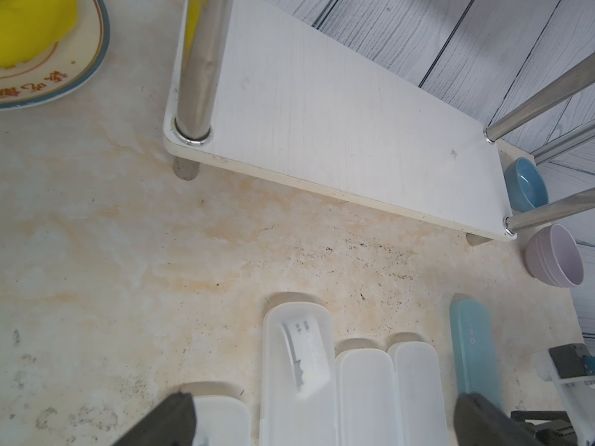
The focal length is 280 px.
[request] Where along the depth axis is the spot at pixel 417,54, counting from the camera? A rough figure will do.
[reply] 50 cm.
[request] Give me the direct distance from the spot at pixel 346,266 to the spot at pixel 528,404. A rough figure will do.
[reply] 39 cm.
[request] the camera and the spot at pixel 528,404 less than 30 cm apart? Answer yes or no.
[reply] No.
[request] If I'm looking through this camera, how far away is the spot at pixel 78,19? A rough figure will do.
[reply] 28 cm.
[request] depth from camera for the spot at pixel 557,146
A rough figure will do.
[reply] 67 cm.
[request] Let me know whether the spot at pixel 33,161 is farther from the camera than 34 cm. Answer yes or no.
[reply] No.
